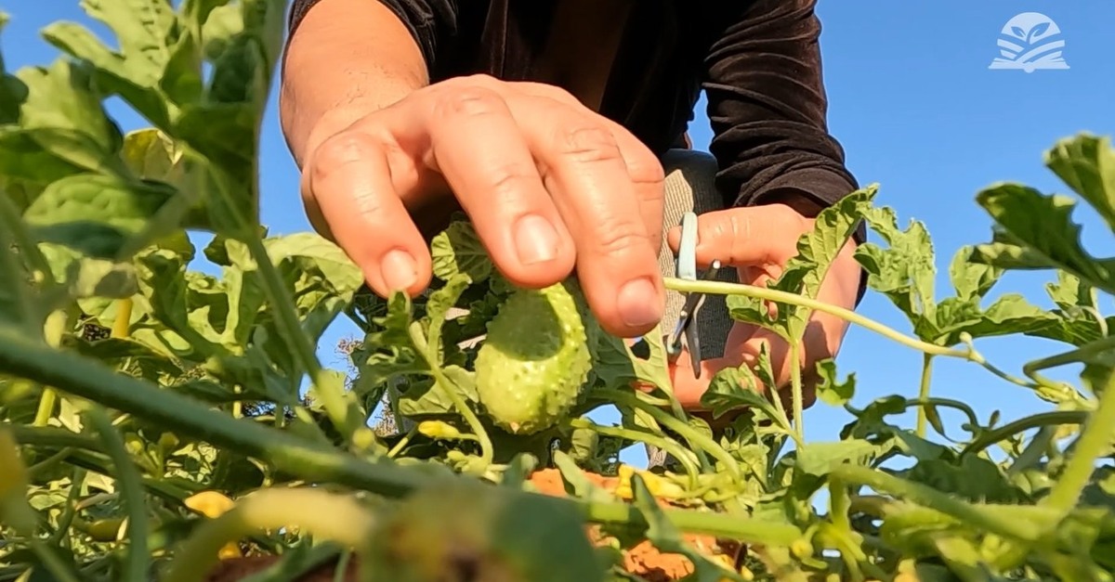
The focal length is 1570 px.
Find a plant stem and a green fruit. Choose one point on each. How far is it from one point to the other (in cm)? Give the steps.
Plant stem: at (810, 305), depth: about 49.4 cm
Green fruit: at (534, 359), depth: about 46.5 cm
Offset in the image plane: about 8.8 cm
Depth offset = 49.4 - 46.5 = 2.9 cm
Total distance = sqrt(offset in the image plane^2 + depth offset^2) = sqrt(8.8^2 + 2.9^2) = 9.3 cm
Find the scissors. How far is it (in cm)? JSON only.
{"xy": [690, 298], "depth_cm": 65.3}
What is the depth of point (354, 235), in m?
0.480
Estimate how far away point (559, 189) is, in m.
0.477
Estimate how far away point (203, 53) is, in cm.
35.7
